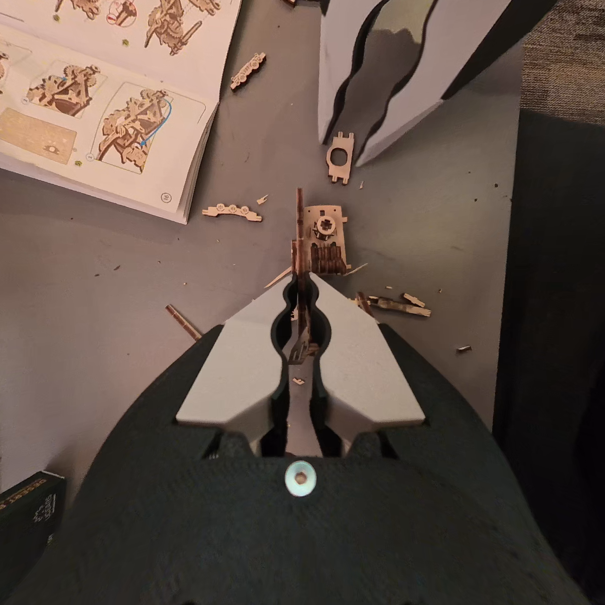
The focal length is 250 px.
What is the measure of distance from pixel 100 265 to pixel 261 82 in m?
0.174

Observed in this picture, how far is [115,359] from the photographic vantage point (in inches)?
7.43

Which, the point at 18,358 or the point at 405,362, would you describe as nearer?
the point at 405,362

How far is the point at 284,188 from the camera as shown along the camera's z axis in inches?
7.34

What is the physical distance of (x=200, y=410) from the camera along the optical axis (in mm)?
66

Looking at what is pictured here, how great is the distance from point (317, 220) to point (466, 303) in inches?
5.32

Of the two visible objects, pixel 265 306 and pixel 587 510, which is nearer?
pixel 265 306

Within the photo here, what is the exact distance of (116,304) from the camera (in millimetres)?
186

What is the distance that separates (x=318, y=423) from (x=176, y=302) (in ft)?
0.467

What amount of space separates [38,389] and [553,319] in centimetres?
40.0

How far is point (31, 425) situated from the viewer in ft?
0.619

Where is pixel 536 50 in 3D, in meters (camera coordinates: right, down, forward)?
(0.786, -0.845, 0.852)

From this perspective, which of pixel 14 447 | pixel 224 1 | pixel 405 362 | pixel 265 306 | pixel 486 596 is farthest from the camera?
pixel 14 447

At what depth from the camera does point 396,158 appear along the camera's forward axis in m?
0.189

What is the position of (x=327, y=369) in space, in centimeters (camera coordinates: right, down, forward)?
(0.8, 2.0, 7.7)

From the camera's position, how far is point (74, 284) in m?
0.183

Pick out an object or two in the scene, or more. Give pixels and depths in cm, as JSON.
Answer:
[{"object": "curved strip", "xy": [232, 211], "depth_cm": 18.1}, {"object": "part-built wooden model", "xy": [322, 240], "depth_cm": 17.5}, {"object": "short strip", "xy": [249, 70], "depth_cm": 17.5}, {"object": "open instruction booklet", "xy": [98, 98], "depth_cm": 16.4}]

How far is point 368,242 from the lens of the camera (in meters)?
0.193
